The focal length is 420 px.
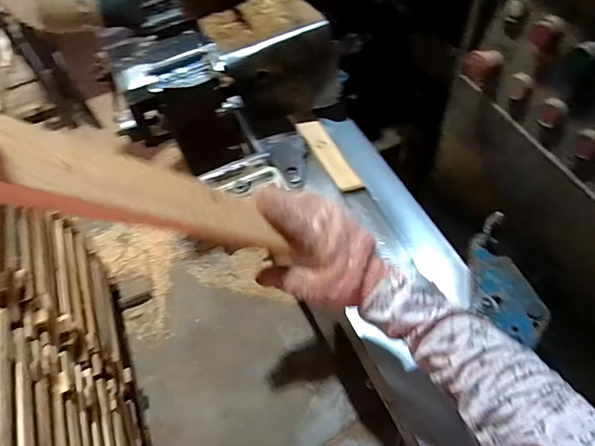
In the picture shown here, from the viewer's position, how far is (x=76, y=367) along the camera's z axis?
939 millimetres

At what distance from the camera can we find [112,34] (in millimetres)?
1149

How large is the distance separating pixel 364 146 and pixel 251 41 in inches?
11.22

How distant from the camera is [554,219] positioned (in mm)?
577

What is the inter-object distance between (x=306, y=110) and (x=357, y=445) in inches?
37.87

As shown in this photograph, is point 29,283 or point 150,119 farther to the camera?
point 150,119

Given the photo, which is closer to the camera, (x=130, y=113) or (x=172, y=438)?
(x=130, y=113)

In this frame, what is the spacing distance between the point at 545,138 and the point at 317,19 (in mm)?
457

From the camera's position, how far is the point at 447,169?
78.5 cm

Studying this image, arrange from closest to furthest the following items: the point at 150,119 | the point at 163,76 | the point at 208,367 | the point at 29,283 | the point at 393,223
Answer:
the point at 393,223 < the point at 29,283 < the point at 163,76 < the point at 150,119 < the point at 208,367

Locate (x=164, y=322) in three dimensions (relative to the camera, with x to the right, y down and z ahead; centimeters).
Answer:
(-48.9, 36.5, 156.1)

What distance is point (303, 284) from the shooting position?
0.410 m

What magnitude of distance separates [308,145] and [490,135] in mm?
356

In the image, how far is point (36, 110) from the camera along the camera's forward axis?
210.5 centimetres

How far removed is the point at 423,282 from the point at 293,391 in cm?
102.5

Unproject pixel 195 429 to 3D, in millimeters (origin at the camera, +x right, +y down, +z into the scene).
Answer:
(-311, 631, 1293)

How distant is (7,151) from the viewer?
0.217 meters

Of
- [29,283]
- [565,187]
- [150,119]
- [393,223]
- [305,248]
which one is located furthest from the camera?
[150,119]

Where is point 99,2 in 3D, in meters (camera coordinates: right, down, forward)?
(-0.488, -0.546, 1.049)

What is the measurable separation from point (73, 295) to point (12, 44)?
52.17 inches

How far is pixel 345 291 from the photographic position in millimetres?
403

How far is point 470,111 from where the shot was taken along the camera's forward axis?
0.639m

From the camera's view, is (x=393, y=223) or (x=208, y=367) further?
(x=208, y=367)
